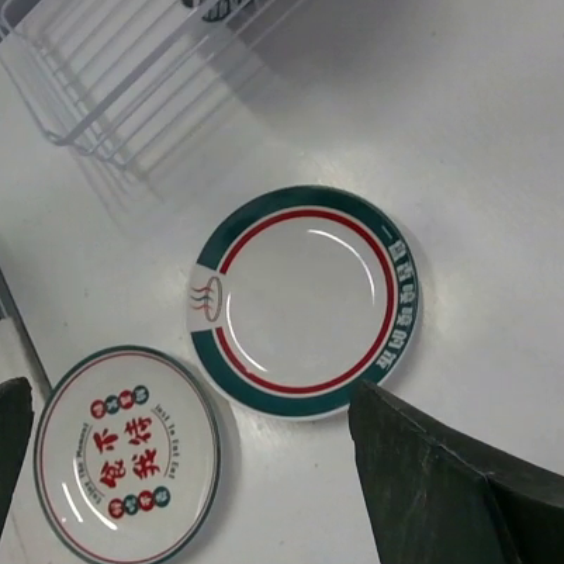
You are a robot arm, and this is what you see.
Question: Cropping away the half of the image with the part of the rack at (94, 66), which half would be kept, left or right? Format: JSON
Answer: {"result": "right"}

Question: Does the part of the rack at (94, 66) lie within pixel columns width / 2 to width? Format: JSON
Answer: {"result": "no"}

